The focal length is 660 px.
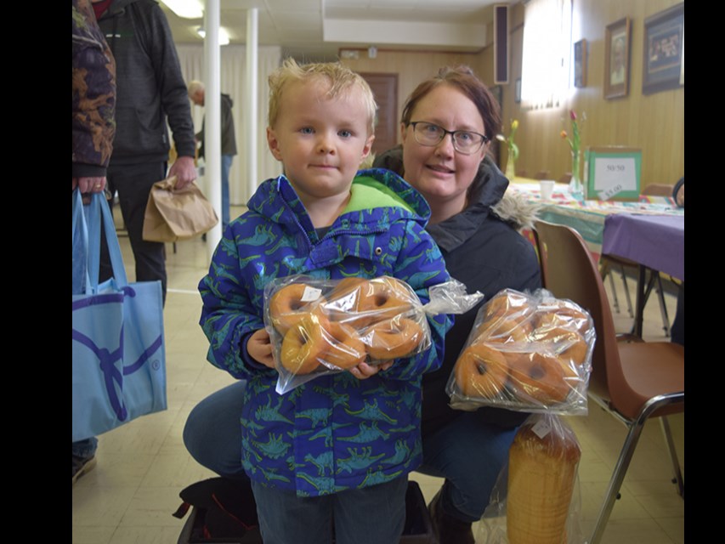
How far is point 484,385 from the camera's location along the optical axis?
1.06 metres

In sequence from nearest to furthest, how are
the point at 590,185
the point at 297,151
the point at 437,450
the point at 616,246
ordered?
1. the point at 297,151
2. the point at 437,450
3. the point at 616,246
4. the point at 590,185

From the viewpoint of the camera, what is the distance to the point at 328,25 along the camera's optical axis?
34.0 feet

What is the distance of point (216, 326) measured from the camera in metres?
1.14

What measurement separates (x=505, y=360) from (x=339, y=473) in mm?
335

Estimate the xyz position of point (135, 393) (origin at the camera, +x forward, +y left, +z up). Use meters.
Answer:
(1.77, 0.60, -0.32)

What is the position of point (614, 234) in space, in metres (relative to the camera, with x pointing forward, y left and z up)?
(2.53, -0.97, 0.15)

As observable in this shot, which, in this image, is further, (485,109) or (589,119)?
(589,119)

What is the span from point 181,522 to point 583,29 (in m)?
6.64

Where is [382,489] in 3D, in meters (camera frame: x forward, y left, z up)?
(1.17, -0.04, -0.38)

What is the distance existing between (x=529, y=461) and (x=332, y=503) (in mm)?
366

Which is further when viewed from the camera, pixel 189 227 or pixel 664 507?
pixel 189 227

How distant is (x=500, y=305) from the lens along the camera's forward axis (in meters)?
1.20

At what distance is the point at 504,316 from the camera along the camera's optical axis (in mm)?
1158

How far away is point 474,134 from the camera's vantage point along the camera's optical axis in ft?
4.81

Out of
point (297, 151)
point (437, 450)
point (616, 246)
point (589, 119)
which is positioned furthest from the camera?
point (589, 119)

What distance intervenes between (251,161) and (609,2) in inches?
177

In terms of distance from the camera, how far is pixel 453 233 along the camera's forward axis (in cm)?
144

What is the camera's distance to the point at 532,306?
1183 millimetres

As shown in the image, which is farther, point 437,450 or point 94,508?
point 94,508

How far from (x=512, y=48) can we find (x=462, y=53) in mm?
2144

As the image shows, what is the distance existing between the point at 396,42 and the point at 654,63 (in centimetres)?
583

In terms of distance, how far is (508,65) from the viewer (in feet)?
31.2
